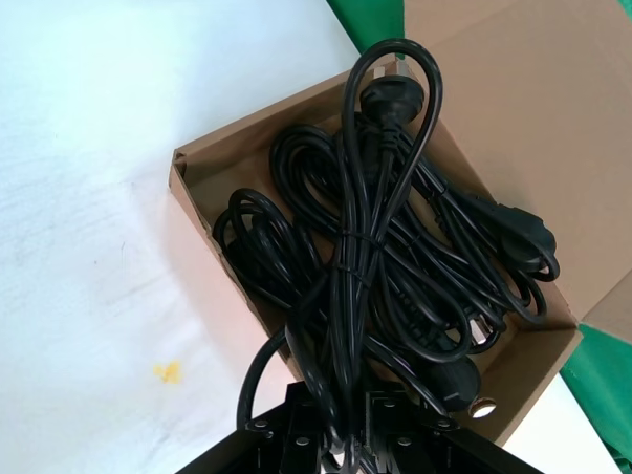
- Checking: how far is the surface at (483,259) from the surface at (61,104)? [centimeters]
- Around 28.7 cm.
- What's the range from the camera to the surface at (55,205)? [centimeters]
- Around 23.4 cm.
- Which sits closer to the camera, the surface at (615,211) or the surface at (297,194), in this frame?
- The surface at (297,194).
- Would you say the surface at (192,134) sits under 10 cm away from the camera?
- No.
